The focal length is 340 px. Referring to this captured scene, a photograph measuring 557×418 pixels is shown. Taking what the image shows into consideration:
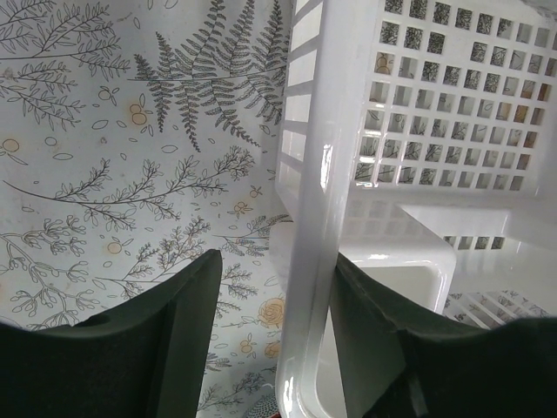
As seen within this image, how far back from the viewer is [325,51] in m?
0.10

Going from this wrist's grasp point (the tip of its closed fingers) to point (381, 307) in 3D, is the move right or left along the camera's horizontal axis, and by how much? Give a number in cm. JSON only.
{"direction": "right", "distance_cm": 2.9}

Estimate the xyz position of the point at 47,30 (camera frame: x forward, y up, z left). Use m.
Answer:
(0.197, 0.109, 0.138)

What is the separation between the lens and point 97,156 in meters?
0.22

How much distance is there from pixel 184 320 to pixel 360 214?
15.1 cm

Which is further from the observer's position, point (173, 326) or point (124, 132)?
point (124, 132)

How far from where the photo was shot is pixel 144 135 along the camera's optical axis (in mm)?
227

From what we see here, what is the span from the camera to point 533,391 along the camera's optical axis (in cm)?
3.5

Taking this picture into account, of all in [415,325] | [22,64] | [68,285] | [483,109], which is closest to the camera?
[415,325]

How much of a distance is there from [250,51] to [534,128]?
0.26 m

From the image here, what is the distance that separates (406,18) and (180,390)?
10.41 inches

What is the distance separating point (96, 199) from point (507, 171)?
0.34 m

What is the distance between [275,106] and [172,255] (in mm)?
134

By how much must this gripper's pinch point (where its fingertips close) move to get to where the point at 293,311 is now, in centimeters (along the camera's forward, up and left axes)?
(-2.3, -1.8, -0.8)

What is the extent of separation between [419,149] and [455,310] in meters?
0.17

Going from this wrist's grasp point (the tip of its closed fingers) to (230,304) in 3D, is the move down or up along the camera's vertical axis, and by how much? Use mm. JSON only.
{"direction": "down", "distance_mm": 56}

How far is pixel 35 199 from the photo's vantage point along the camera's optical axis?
221 mm

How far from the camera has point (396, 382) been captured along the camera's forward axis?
6.4cm

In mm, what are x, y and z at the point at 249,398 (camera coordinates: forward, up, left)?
(314, -172, 30)

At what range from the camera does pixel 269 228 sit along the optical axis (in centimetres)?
27.0

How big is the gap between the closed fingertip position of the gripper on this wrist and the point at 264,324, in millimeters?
165

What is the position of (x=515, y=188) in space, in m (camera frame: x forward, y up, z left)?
(0.307, 0.024, -0.215)

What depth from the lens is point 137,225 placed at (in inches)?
9.54

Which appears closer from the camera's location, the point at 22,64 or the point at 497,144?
the point at 22,64

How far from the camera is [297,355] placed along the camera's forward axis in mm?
130

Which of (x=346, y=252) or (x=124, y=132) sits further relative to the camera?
(x=124, y=132)

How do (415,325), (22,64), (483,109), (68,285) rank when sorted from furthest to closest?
(483,109)
(68,285)
(22,64)
(415,325)
